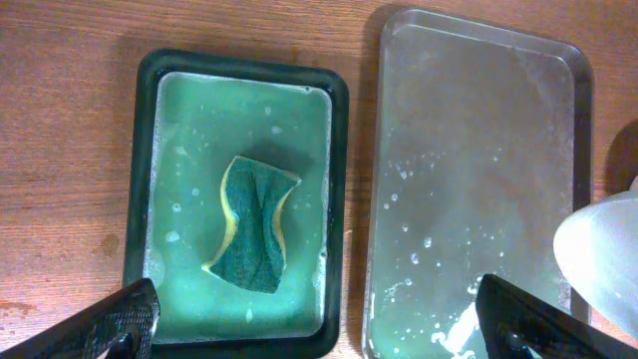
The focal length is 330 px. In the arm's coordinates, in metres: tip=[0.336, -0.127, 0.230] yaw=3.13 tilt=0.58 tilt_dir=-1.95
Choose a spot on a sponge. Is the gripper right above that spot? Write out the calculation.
Sponge: at (253, 224)
Spot straight below the gripper: (266, 233)
Gap right in the image ≈ -0.013 m
Gap up in the image ≈ 0.009 m
Image right, in the arm's axes = (cos(yaw), sin(yaw)) = (cos(3.13), sin(3.13)) = (-1.000, 0.012)
Image up, in the arm's axes = (-sin(yaw), cos(yaw)) = (-0.012, -1.000)
Move = gap right · image right + gap up · image up = -0.013 · (-1.000, 0.012) + 0.009 · (-0.012, -1.000) = (0.013, -0.009) m
New position = tip + move = (0.336, -0.127) + (0.013, -0.009) = (0.349, -0.136) m
Length of the move = √(0.013² + (-0.009)²) = 0.016 m
Lined up (within 0.02 m)? 0.016 < 0.02, so yes
